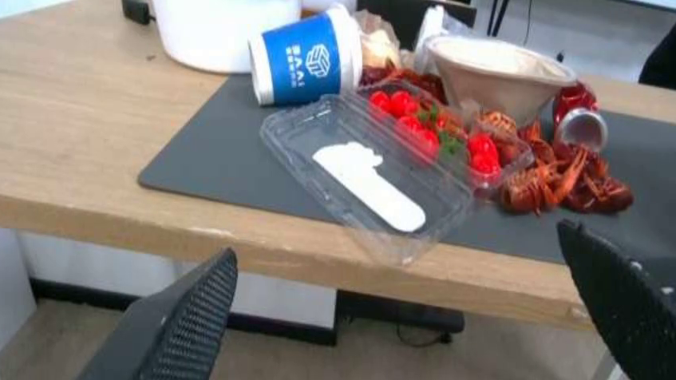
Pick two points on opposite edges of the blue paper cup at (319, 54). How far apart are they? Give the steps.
Real size ≈ 12.3 cm
Edges: (252, 74), (360, 42)
Apparent size = √((360 − 252)² + (74 − 42)²) = 113 px
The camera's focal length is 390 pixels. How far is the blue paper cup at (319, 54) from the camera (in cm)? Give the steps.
Depth = focal length × real size ÷ apparent size = 390 × 12.3 ÷ 113 = 42.5 cm
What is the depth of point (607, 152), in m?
0.486
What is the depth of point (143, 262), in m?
1.089
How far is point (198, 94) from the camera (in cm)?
43.8
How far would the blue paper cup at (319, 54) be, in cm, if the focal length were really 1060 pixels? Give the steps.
Depth = focal length × real size ÷ apparent size = 1060 × 12.3 ÷ 113 = 115.4 cm
